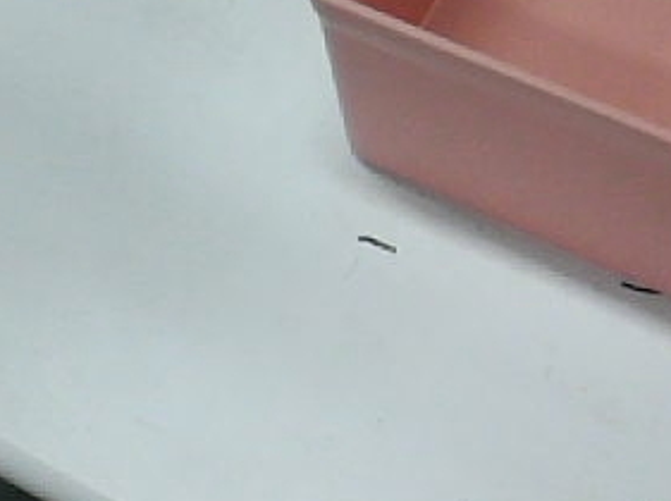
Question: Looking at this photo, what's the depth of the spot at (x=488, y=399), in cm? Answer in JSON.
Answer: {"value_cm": 41.1}

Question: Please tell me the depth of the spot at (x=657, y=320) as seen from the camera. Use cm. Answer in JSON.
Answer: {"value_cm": 42.2}

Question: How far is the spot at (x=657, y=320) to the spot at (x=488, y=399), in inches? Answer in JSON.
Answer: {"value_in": 2.7}

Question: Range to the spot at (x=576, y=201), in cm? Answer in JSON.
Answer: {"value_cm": 39.9}

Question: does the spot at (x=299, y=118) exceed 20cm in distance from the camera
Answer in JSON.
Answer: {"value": true}

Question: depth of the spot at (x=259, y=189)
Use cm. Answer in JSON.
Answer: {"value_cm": 45.5}

